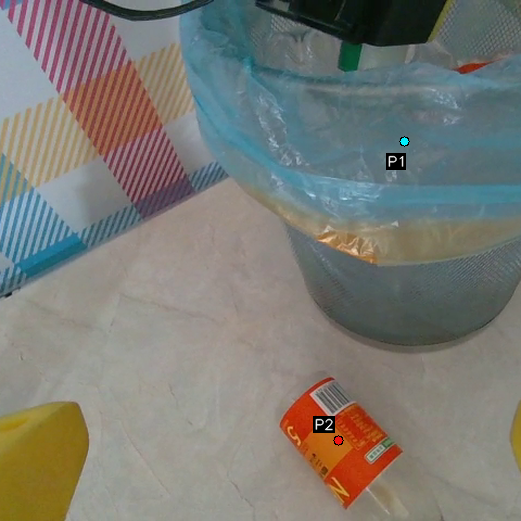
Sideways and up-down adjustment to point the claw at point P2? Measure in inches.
1.2 inches to the right and 6.8 inches down, then it's aligned.
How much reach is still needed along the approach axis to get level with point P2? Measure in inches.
Roughly 5.7 inches ahead of the tips.
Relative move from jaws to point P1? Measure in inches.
Move 1.7 inches to the right, 1.6 inches up and 4.3 inches forward.
